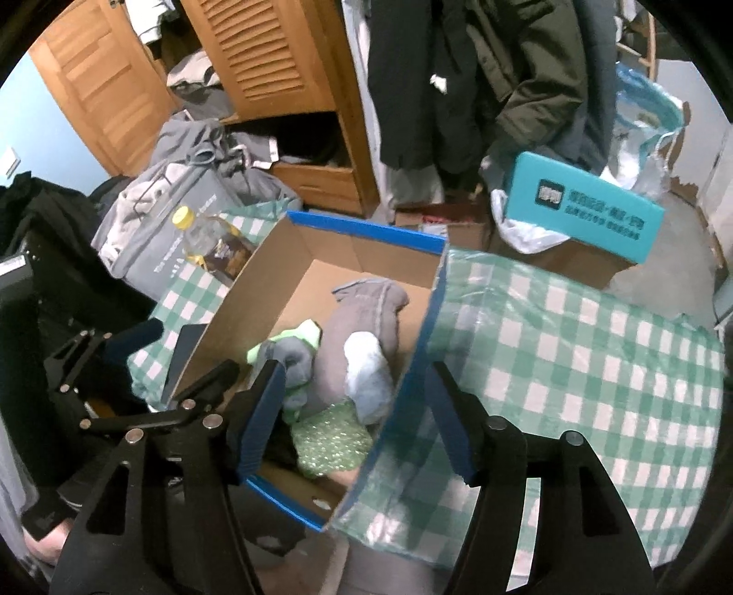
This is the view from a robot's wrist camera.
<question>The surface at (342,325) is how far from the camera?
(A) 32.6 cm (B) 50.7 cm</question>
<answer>A</answer>
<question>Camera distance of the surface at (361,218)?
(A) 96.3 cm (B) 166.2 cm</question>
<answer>A</answer>
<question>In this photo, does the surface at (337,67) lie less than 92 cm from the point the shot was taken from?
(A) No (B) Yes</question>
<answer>B</answer>
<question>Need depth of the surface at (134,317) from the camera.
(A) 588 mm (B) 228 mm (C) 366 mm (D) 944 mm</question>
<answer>A</answer>
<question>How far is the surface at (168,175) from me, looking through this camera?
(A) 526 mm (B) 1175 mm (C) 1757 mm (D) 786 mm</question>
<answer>A</answer>
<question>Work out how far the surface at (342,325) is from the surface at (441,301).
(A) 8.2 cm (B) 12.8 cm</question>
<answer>B</answer>
